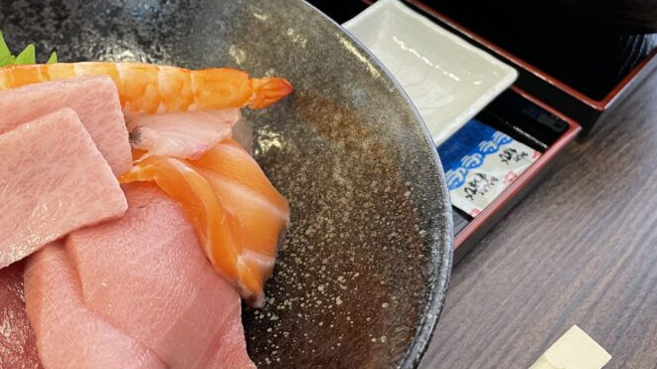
direct distance the blue and white paper packet at x=482, y=164–the cooked shrimp at x=0, y=78 ... 17.8 cm
larger camera distance the small white dish at x=431, y=65 or the cooked shrimp at x=0, y=78 ... the small white dish
